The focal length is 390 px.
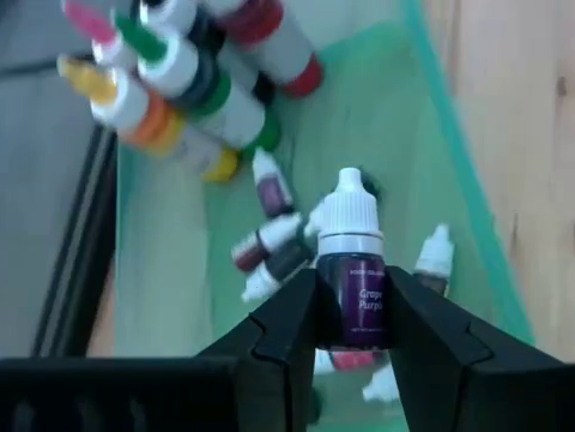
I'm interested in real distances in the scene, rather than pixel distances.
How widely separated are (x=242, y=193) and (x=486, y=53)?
6.81 inches

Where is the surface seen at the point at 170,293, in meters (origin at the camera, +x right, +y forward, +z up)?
(-0.081, 0.276, -0.054)

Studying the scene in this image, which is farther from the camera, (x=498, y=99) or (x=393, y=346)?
(x=498, y=99)

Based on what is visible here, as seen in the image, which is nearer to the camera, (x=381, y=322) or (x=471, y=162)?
(x=381, y=322)

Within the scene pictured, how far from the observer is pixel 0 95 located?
7.740 ft

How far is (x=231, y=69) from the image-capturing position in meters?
0.235

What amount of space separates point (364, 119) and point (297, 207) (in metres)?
0.069

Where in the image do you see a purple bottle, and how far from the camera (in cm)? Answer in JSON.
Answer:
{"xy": [353, 267], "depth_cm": 9.3}

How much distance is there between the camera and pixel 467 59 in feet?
0.712

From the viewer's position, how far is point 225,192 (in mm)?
277

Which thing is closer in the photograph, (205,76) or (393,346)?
(393,346)

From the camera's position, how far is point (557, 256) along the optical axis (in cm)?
17.1

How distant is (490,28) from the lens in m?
0.215

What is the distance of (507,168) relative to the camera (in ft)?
0.630

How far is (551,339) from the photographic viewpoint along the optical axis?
164mm

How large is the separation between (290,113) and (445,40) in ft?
0.352

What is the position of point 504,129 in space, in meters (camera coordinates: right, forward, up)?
(0.116, 0.197, 0.046)

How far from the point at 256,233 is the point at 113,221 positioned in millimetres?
141
